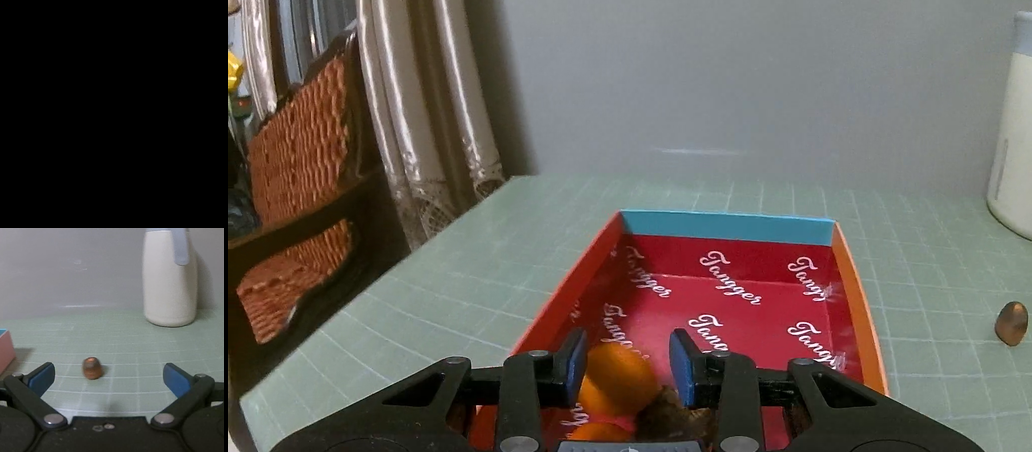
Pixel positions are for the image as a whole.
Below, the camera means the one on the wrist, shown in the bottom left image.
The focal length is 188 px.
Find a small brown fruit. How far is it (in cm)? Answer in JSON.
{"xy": [92, 368], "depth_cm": 26.3}
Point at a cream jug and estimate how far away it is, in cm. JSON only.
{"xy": [170, 280], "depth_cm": 36.9}
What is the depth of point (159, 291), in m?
0.388
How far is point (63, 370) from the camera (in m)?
0.294
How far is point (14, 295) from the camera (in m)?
0.582
